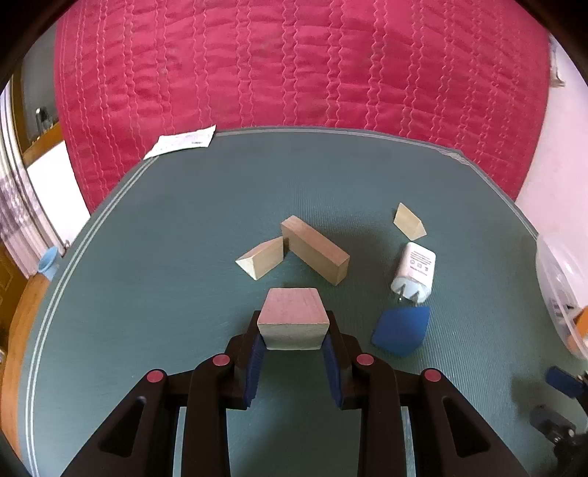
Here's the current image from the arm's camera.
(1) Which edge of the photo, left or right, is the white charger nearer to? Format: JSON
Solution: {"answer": "right"}
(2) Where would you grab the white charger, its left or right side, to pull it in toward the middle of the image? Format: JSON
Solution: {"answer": "left"}
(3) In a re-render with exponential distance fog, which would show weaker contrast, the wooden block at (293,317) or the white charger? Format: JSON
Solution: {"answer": "the white charger"}
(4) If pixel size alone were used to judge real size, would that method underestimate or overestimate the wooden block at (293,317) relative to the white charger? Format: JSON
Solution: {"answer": "overestimate"}
